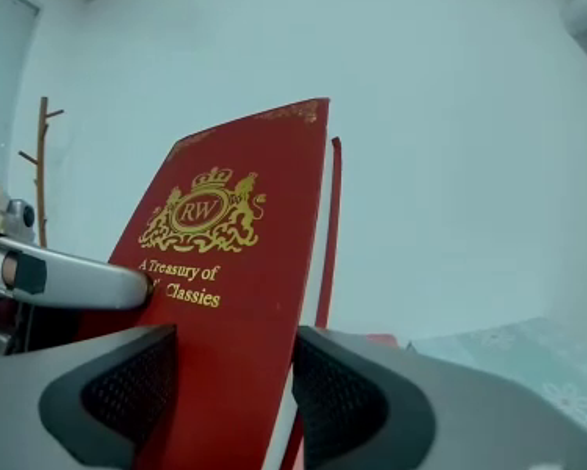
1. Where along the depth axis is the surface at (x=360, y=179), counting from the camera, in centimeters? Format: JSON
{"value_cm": 79.2}
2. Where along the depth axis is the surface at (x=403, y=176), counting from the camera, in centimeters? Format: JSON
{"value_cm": 78.3}
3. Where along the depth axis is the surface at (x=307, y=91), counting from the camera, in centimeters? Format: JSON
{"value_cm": 77.7}
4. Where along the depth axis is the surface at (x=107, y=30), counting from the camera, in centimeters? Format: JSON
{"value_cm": 79.3}
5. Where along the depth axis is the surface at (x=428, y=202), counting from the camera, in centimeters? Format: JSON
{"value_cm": 78.4}
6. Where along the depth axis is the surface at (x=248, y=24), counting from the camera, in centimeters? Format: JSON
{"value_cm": 76.1}
